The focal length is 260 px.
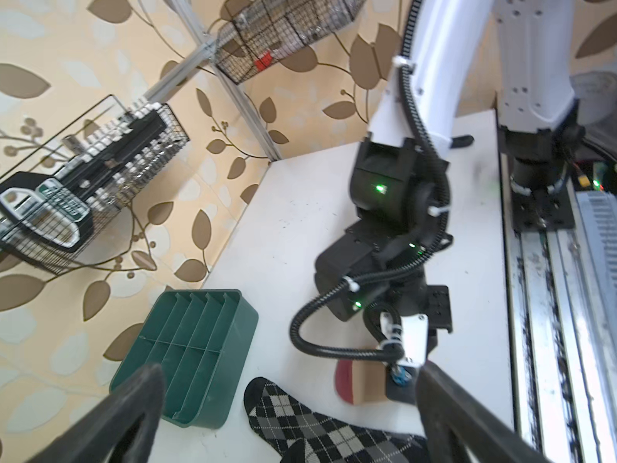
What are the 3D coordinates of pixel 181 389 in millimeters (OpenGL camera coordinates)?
(-258, -299, -506)

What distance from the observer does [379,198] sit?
25.9 cm

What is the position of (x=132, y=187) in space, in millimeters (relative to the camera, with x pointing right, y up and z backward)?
(-348, 81, -487)

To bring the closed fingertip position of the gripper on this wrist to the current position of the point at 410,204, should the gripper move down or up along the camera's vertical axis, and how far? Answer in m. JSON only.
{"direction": "up", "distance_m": 0.074}

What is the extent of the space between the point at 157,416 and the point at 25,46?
2.459 feet

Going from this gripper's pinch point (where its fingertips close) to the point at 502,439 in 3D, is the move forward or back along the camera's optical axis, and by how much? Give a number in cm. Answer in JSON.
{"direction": "back", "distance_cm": 3.0}

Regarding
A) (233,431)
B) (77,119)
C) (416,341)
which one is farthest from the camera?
(77,119)

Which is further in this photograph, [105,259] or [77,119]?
[105,259]

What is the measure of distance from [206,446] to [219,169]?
0.69 m

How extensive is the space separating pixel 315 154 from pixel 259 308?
526 mm

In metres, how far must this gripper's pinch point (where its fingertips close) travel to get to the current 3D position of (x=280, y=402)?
0.41

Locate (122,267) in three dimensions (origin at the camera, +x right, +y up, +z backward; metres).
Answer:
(-0.460, -0.083, -0.605)

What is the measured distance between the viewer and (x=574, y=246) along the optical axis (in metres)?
0.40

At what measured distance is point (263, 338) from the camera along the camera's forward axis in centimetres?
54.3

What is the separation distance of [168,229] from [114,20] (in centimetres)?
49.5

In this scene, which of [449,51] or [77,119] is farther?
[77,119]

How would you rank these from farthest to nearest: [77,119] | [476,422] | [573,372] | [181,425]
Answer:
[77,119]
[181,425]
[573,372]
[476,422]

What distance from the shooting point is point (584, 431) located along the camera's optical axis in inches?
11.64

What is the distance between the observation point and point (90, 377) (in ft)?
1.79

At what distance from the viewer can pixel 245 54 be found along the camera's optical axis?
0.74 meters

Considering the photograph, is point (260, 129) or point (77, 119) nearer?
point (77, 119)

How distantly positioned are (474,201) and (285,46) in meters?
0.55

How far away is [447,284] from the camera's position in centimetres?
44.9

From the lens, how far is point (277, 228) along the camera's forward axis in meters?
0.75

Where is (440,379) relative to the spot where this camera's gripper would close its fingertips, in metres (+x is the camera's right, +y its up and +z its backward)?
(0.048, 0.007, 0.009)

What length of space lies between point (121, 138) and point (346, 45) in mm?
596

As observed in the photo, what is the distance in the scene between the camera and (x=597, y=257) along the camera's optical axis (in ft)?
1.25
